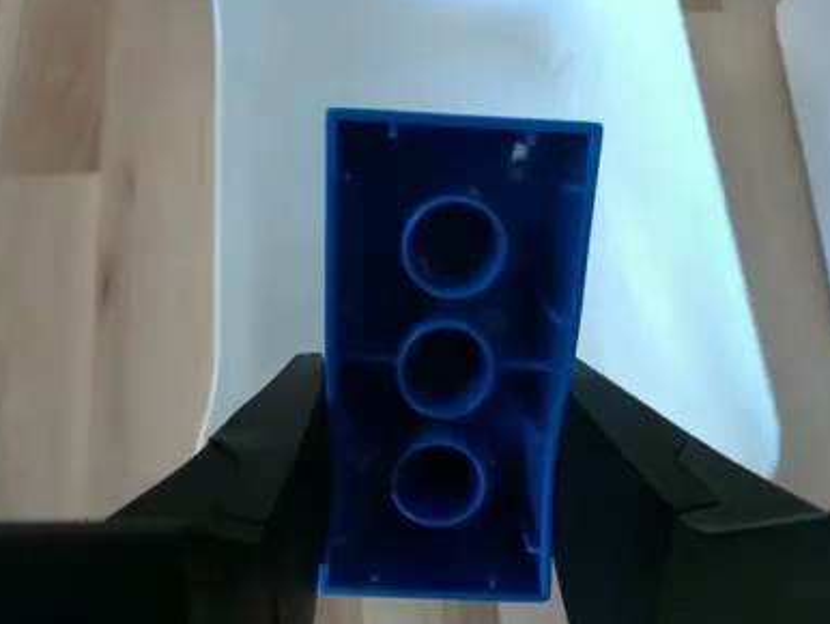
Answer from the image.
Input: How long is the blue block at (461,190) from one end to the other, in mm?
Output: 61 mm
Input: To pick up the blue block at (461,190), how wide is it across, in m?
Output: 0.029 m
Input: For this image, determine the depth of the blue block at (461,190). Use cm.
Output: 8.4 cm
